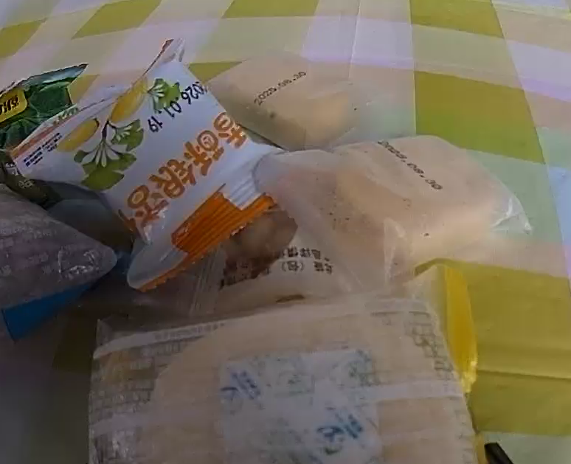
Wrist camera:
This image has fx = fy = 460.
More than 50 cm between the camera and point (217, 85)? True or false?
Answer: False
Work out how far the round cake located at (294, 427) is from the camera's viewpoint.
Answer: ~7.6 cm
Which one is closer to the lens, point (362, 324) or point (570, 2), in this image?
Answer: Point (362, 324)
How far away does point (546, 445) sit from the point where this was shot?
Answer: ~10.2 cm
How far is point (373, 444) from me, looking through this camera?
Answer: ~7.4 cm
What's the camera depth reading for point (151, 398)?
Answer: ~8.1 cm
